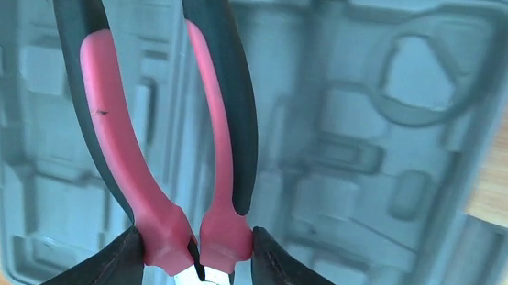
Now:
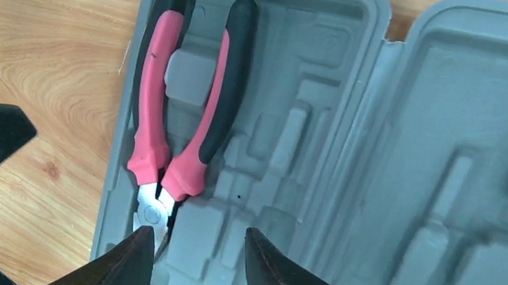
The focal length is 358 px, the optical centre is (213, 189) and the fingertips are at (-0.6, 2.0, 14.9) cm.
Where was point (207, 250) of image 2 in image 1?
[98, 224]
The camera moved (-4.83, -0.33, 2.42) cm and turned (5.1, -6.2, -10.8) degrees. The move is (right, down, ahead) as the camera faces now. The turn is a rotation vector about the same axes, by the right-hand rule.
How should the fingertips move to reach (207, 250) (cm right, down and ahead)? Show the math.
Match in image 1: (98, 224)
Lens distortion: small
Corrected for the turn = (98, 224) rotated by (-5.1, 6.2, 10.8) degrees = (131, 237)
Shift in x = 131 − 207 = -76 px
Pixels from centre = 131 − 213 = -82 px
Depth = (focal length × move right − pixels from centre × move ahead) / shift = (358 × (-4.83) − (-82) × 2.42) / (-76) = (-1729.14 − (-198.44)) / (-76) = -1530.7 / (-76) = 20.1 cm
Right of the camera = (x − centre x) × depth / focal length = (207 − 213) × 20.1 / 358 = -0.3 cm
Down from the camera = (y − centre y) × depth / focal length = (250 − 189) × 20.1 / 358 = 3.4 cm
Offset = (right, down, depth) − fingertips = (-0.3, 3.4, 20.1) − (-0.6, 2.0, 14.9) = (0.3, 1.4, 5.2) cm
Between the fingers? no
